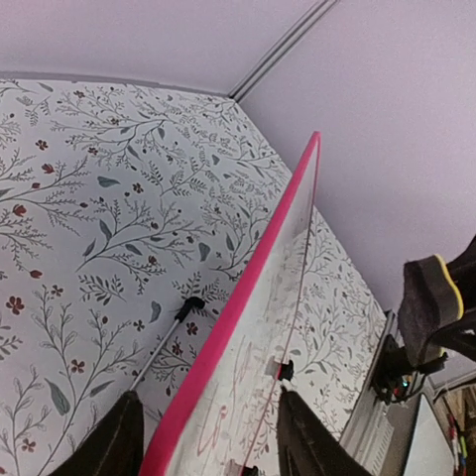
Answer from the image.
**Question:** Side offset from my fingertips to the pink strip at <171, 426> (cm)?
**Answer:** left by 1.0

